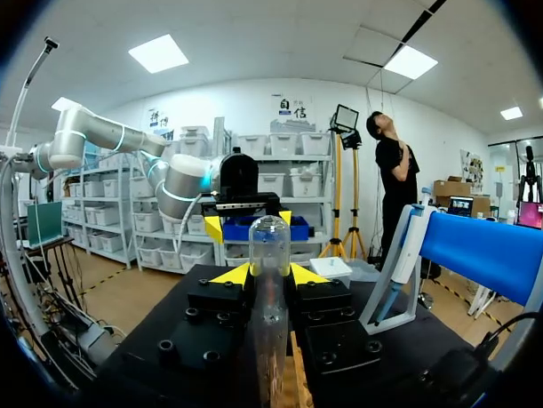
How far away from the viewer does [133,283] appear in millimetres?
1586

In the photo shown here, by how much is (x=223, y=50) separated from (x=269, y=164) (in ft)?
4.970

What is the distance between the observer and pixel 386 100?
2.216m

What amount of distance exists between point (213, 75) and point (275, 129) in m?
1.190

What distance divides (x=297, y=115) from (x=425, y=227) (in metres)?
2.375

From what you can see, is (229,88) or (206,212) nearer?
(206,212)

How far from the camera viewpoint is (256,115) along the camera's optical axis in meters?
2.256

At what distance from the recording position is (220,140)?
1772 mm

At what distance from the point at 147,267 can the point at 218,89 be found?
101.86 inches

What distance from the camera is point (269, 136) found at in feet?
6.136

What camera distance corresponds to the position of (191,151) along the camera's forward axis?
1.876 meters

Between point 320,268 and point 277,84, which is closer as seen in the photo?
point 320,268

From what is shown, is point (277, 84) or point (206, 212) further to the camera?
point (277, 84)

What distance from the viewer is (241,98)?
2237mm

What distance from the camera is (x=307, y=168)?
5.420 ft

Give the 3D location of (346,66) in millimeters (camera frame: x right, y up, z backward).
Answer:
(960, 1751, -1779)

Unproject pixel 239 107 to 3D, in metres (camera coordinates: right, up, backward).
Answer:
(-0.429, 1.292, -2.249)

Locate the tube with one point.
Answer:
[270,283]
